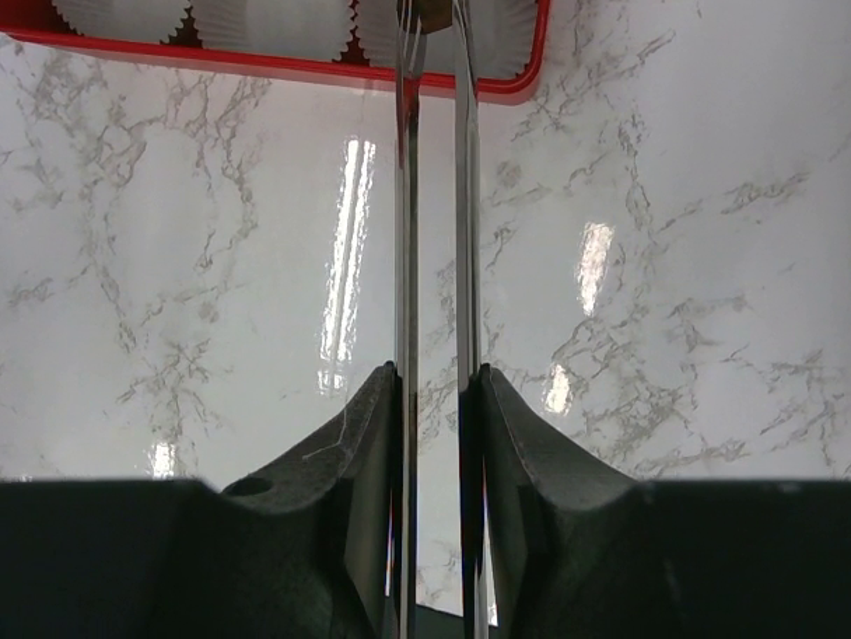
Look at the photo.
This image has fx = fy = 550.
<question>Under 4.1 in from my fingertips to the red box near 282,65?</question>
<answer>no</answer>
